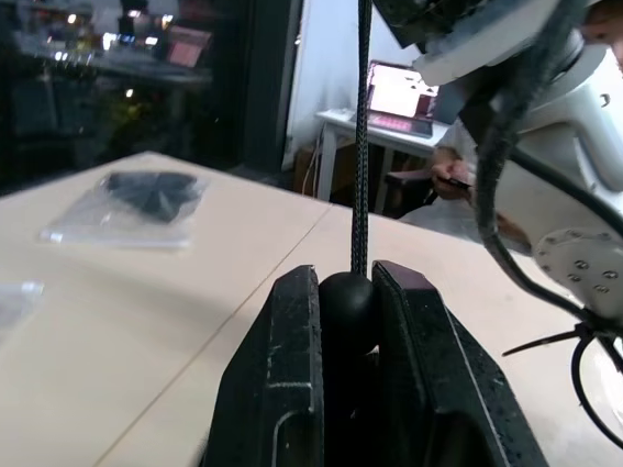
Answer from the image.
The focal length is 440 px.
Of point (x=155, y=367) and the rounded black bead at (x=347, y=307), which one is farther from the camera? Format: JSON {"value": "point (x=155, y=367)"}
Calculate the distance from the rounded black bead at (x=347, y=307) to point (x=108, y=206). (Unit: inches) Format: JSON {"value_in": 23.2}
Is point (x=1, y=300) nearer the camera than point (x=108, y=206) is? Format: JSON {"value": true}
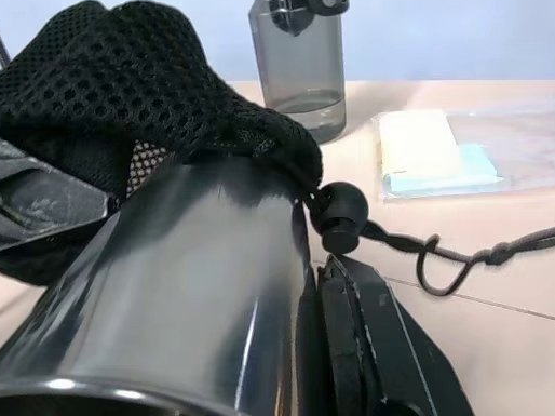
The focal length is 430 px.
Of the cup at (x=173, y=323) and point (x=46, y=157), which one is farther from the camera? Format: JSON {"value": "point (x=46, y=157)"}
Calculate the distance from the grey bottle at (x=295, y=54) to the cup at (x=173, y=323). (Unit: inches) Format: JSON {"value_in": 14.7}
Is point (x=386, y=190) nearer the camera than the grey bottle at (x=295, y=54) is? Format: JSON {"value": true}
